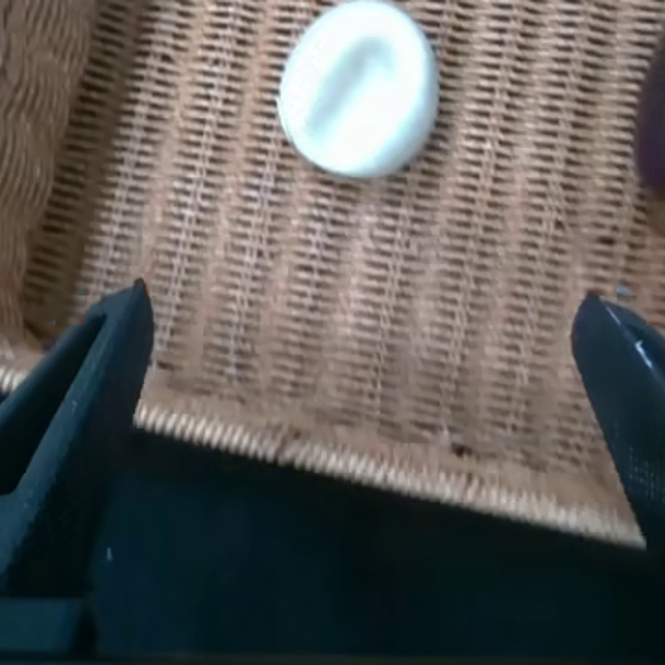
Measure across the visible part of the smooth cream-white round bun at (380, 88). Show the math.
True size ~ 5.7 cm
Edges: (279, 88), (436, 88)
Apparent size = 436 - 279 = 157 px
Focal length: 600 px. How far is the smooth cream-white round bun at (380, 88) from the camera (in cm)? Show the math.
Distance = focal length * true size / apparent size = 600 * 5.7 / 157 = 21.8 cm
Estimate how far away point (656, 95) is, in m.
0.210
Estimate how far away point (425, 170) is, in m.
0.246
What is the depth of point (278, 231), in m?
0.246
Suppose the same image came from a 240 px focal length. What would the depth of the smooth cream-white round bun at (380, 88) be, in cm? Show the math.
Distance = focal length * true size / apparent size = 240 * 5.7 / 157 = 8.7 cm
